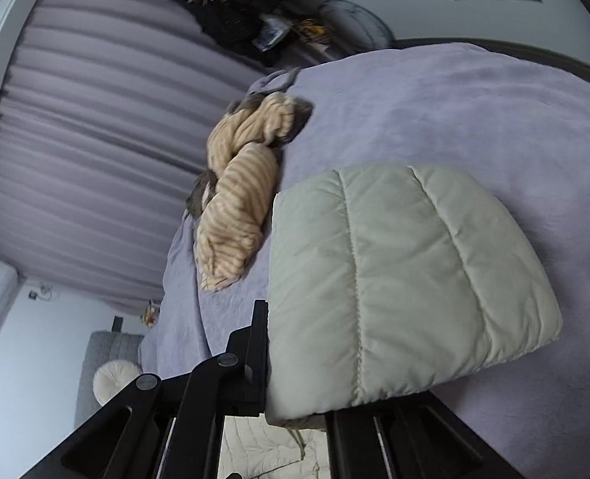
[INFO] estimated depth of the point at x=251, y=138: 58 cm
[INFO] estimated depth of the point at x=200, y=298: 75 cm
[INFO] distance to the point at x=90, y=348 minus distance to the point at x=184, y=342: 63 cm
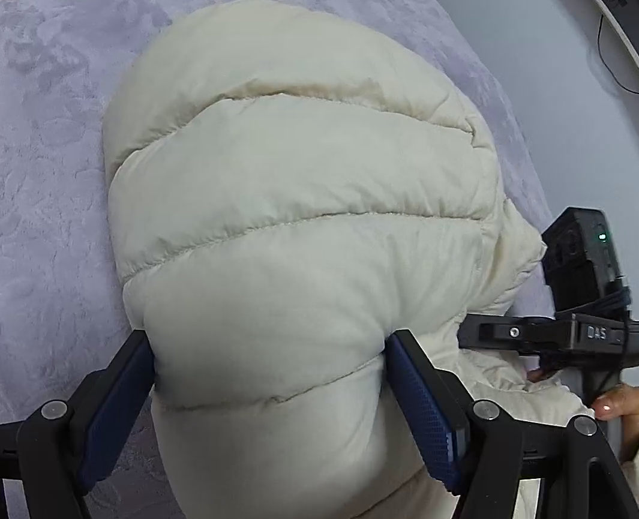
[INFO] estimated depth of the point at x=12, y=102: 13 cm
[INFO] estimated depth of the point at x=60, y=128: 14 cm
[INFO] distance to the point at x=404, y=73 minus distance to the point at x=329, y=442: 4 cm
